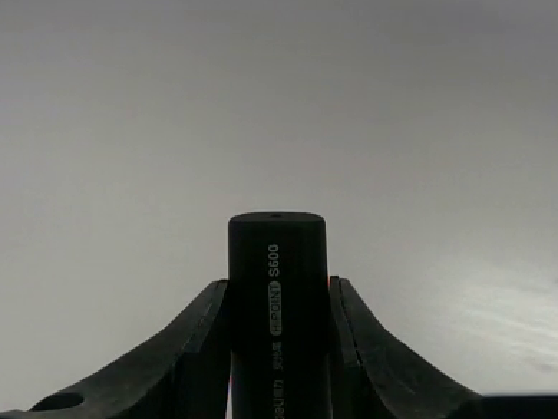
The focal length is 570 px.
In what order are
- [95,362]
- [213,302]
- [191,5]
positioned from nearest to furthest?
[213,302] → [95,362] → [191,5]

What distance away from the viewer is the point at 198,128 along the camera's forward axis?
1.274 feet

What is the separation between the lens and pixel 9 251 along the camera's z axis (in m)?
0.386

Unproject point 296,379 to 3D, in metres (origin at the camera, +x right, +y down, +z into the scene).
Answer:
(0.004, 0.041, 0.137)

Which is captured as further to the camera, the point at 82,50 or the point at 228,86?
the point at 82,50

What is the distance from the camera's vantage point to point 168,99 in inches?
15.76

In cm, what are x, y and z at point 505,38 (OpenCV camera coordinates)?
(14.8, -11.2, 36.6)

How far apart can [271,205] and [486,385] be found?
0.164 metres

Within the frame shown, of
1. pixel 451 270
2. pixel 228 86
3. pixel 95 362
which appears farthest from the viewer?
pixel 228 86

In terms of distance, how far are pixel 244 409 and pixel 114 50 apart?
34.7 cm

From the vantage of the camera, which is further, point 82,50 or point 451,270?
point 82,50

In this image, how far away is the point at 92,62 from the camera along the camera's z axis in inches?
16.70

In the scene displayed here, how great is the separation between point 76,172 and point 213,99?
10.7cm

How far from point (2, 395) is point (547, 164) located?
0.364 metres

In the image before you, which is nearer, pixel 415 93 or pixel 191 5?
pixel 415 93

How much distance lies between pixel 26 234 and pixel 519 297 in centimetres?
31.7

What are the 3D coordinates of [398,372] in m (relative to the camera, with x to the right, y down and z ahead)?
(0.018, 0.025, 0.086)

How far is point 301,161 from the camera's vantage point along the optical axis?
366 mm

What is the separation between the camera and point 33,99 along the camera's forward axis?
16.69 inches

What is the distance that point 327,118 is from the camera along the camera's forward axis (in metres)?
0.372

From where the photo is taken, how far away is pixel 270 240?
5.33 inches

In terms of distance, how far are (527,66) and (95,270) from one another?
1.005 ft

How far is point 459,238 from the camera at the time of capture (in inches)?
13.00
